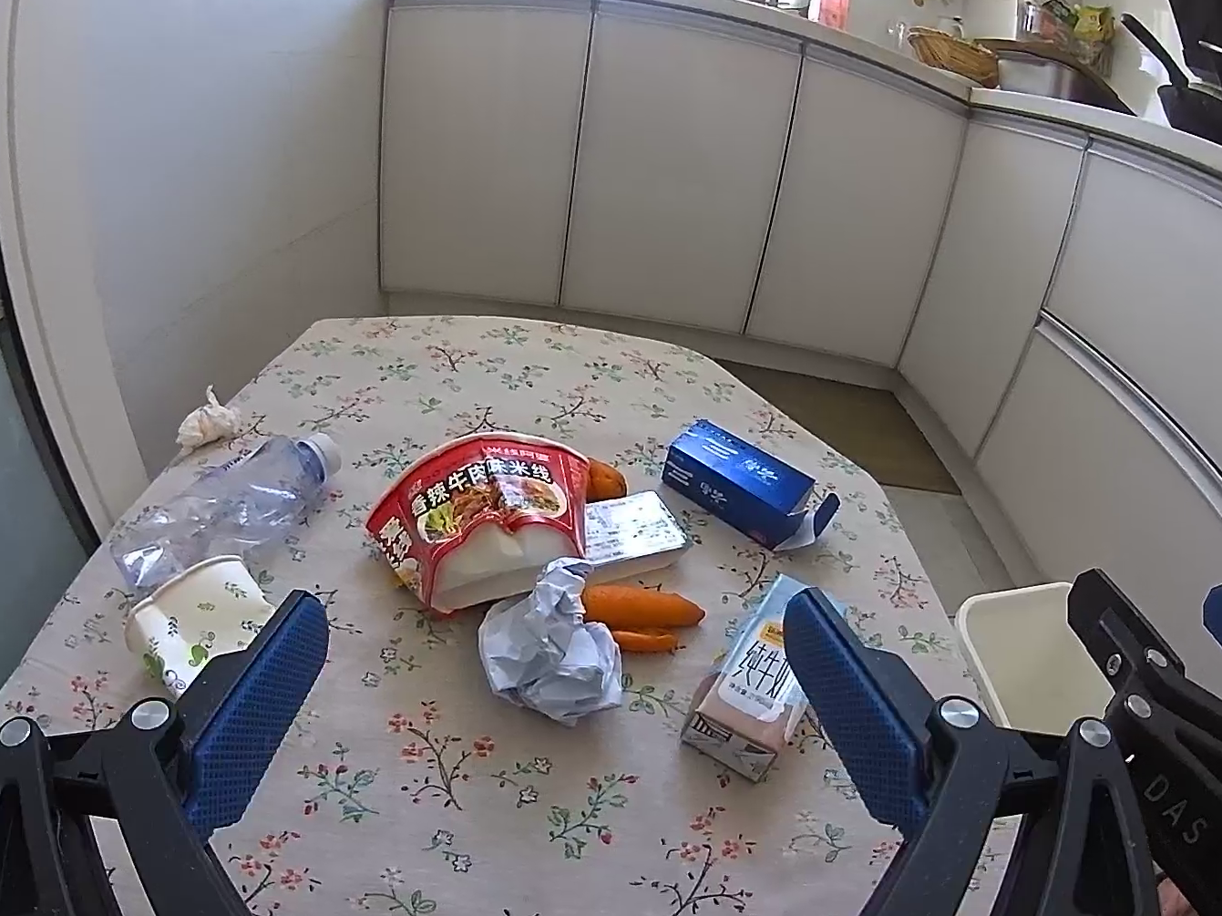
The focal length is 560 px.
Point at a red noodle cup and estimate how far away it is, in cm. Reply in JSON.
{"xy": [490, 506], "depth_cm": 29.5}
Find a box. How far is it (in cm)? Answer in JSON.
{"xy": [758, 493], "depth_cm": 37.0}
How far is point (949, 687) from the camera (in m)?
0.277
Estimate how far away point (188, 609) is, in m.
0.243
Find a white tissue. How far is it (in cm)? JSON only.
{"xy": [520, 658], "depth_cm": 25.9}
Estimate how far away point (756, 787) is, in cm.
23.4
